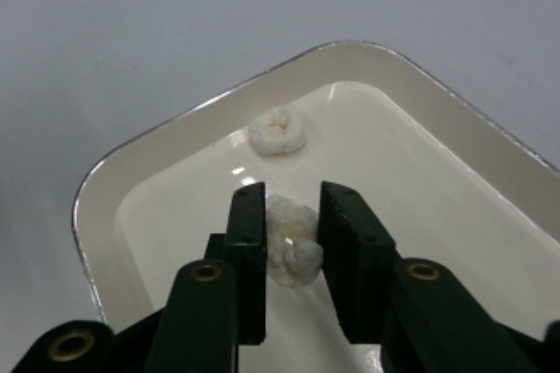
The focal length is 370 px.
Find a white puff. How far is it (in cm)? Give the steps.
Location: (276, 130)
Opposite edges: (248, 138), (303, 124)
Span in pixels = sqrt((303 - 248)**2 + (138 - 124)**2) = 57 px
Actual span ~ 2.4 cm
Distance = focal length * actual span / span in pixels = 370 * 2.4 / 57 = 15.6 cm
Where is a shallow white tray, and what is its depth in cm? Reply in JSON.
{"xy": [480, 210], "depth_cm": 13.4}
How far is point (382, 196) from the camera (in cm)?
14.2
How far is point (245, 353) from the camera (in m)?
0.118
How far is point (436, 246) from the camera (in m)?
0.129
